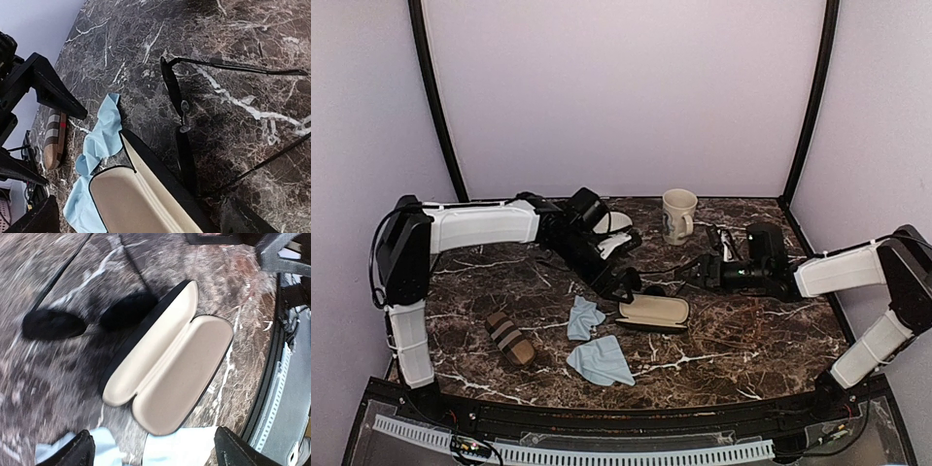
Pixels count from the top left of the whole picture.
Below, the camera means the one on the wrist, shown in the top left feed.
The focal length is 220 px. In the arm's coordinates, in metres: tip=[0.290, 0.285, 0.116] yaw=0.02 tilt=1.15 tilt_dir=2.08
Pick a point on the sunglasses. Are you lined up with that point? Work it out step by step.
Sunglasses: at (179, 112)
Where the gripper would land if lowered vertically: (233, 204)
Gap right in the image ≈ -0.045 m
Gap up in the image ≈ 0.098 m
Image right, in the arm's axes = (cos(yaw), sin(yaw)) = (cos(0.02), sin(0.02)) = (1.000, 0.020)
Image up, in the arm's axes = (-sin(yaw), cos(yaw)) = (-0.020, 1.000)
Move = gap right · image right + gap up · image up = -0.045 · (1.000, 0.020) + 0.098 · (-0.020, 1.000) = (-0.047, 0.097) m
Goal = tip + move = (0.290, 0.285) + (-0.047, 0.097) = (0.243, 0.382) m
Length of the move = √((-0.047)² + 0.097²) = 0.108 m
Lined up (within 0.02 m)? 0.108 ≥ 0.02, so no
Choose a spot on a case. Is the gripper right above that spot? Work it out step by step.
Case: at (145, 209)
Where the gripper would land if lowered vertically: (233, 204)
Gap right in the image ≈ -0.097 m
Gap up in the image ≈ 0.002 m
Image right, in the arm's axes = (cos(yaw), sin(yaw)) = (cos(0.02), sin(0.02)) = (1.000, 0.020)
Image up, in the arm's axes = (-sin(yaw), cos(yaw)) = (-0.020, 1.000)
Move = gap right · image right + gap up · image up = -0.097 · (1.000, 0.020) + 0.002 · (-0.020, 1.000) = (-0.097, 0.000) m
Goal = tip + move = (0.290, 0.285) + (-0.097, 0.000) = (0.193, 0.285) m
Length of the move = √((-0.097)² + 0.000²) = 0.097 m
Lined up (within 0.02 m)? 0.097 ≥ 0.02, so no
